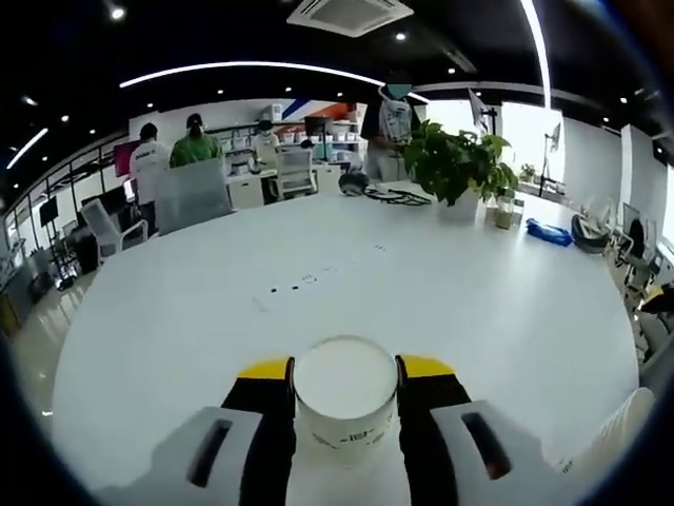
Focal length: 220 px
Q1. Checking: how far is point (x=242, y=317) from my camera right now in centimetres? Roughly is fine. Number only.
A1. 27

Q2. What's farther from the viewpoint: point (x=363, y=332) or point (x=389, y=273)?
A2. point (x=389, y=273)

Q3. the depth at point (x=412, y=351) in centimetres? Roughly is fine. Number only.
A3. 21

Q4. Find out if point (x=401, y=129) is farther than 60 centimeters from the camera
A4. yes

